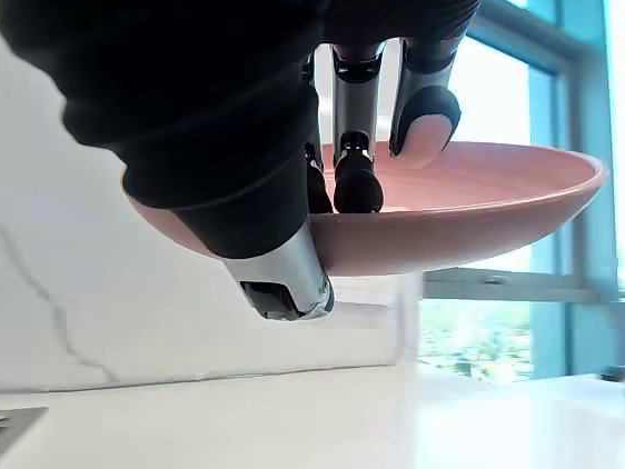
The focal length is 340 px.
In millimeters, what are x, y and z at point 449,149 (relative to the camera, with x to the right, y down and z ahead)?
(82, -50, 204)

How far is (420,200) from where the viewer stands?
199 mm

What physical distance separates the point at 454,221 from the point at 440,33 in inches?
1.64

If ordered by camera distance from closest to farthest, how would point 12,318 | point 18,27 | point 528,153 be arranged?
point 18,27, point 528,153, point 12,318

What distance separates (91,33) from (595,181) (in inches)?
5.14

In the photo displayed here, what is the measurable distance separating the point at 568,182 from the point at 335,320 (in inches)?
19.68

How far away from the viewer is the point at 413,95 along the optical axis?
111 mm

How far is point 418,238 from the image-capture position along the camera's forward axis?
0.286ft

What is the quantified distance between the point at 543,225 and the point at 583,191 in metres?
0.02

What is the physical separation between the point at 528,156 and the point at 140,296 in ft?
1.63

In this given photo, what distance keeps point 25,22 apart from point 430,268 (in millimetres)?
97

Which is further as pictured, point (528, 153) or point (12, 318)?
point (12, 318)

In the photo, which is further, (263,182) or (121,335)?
(121,335)

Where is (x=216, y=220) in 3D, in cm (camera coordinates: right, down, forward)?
(-1.8, -0.2, 6.2)

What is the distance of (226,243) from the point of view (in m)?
0.07

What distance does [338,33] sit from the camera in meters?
0.07

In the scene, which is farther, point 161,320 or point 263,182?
point 161,320

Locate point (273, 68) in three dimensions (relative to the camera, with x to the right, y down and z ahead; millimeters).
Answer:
(-5, -23, 47)

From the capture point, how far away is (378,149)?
217 mm

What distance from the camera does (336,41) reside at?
75mm

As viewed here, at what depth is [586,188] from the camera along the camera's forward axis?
10.0 centimetres

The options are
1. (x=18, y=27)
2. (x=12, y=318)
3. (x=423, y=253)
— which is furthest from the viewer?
(x=12, y=318)

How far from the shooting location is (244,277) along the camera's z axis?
0.262ft
